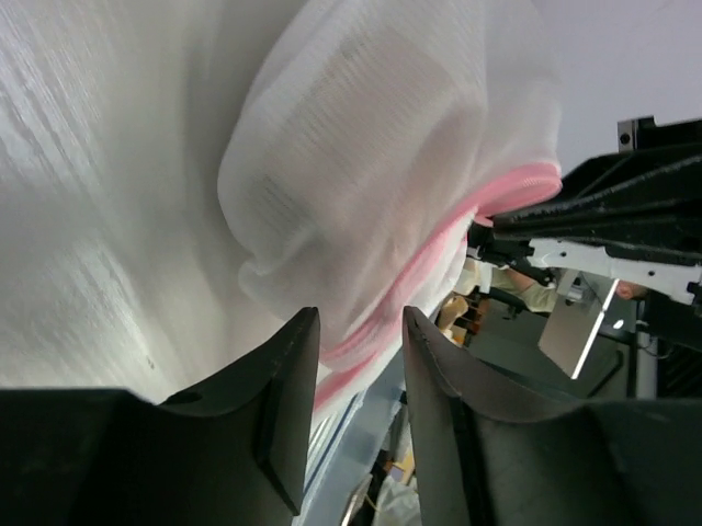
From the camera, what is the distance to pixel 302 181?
0.452ft

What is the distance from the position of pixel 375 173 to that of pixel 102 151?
0.077 m

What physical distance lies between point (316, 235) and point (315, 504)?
0.473 metres

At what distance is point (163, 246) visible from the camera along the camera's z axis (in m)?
0.138

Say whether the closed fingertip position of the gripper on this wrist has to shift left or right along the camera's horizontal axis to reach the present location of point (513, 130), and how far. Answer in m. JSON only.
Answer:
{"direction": "right", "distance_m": 0.057}

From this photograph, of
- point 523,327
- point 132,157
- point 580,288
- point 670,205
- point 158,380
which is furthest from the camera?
point 523,327

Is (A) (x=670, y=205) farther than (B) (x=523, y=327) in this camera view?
No

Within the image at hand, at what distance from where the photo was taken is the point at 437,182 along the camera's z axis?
0.147 m

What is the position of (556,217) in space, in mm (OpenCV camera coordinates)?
(96, -22, 204)

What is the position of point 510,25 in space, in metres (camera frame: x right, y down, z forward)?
(0.053, -0.083, 0.147)

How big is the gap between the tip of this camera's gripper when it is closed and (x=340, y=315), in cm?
0.9

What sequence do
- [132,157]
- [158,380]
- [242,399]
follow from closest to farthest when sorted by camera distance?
[242,399]
[132,157]
[158,380]

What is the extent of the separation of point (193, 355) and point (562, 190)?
0.659 ft

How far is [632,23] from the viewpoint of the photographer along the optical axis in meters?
0.657

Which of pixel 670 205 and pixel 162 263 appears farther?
pixel 670 205

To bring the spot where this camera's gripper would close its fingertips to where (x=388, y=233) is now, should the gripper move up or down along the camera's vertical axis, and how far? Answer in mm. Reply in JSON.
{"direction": "up", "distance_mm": 29}

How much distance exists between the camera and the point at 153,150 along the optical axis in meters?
0.121

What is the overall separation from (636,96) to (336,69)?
0.799 meters

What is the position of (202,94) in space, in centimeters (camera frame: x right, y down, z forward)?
(-4.8, -5.2, 13.1)

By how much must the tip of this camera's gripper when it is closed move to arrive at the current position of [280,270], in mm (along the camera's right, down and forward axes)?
(-28, -17, 2)

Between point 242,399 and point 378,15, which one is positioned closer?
point 242,399

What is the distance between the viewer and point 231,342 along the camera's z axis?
20.2 cm

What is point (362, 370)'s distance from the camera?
17.8 cm

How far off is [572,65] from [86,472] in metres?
0.878

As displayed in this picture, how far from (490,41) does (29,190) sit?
0.468 ft

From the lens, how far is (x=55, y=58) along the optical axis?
8.9 centimetres

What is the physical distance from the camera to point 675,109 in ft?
2.353
